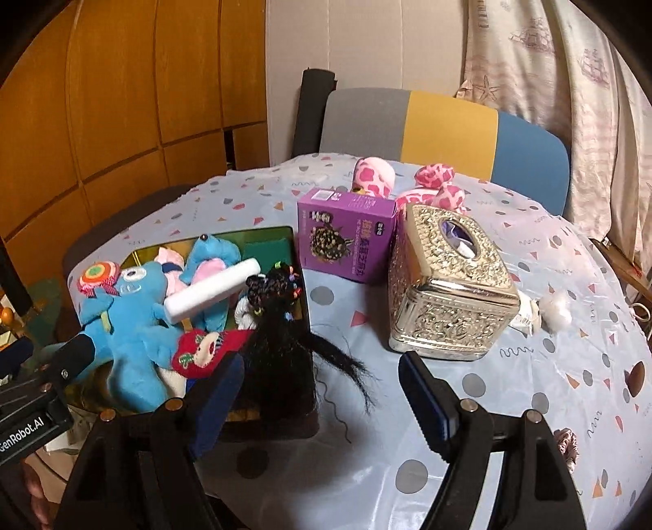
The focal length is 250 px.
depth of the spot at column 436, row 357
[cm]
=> 23.7 cm
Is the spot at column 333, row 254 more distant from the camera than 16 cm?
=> Yes
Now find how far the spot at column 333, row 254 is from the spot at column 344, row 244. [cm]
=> 2.3 cm
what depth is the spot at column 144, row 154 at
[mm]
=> 719 mm
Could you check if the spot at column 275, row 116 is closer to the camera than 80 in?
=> Yes
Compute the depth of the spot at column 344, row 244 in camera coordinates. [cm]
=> 31.0 cm
